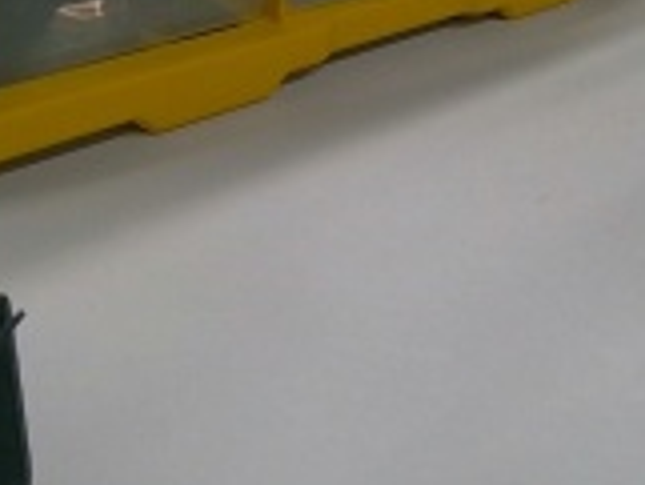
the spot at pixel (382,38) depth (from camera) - 35.6 centimeters
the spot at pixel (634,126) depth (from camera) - 33.3 centimeters
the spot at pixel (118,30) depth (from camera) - 28.6 centimeters
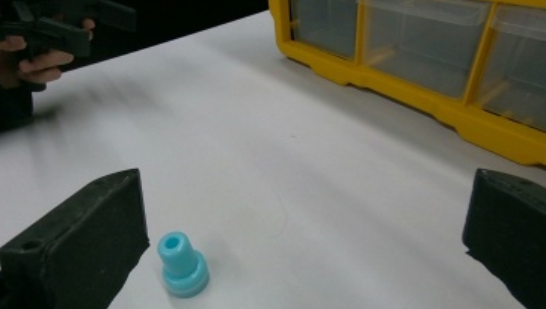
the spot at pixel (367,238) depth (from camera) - 21.0 centimeters
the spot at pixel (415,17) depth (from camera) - 27.8 centimeters
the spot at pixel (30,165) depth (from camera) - 31.4 centimeters
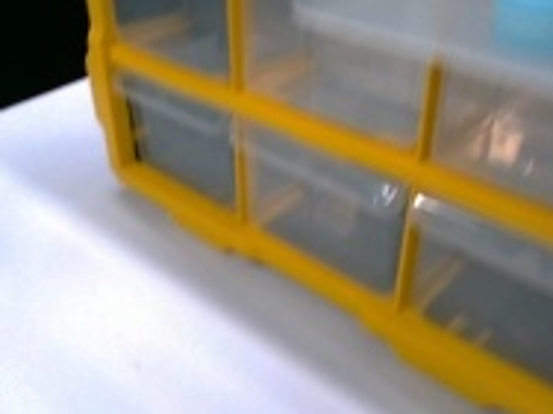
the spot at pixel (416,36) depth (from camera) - 16.8 centimeters
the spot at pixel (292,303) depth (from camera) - 39.6 centimeters
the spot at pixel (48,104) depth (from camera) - 63.6 centimeters
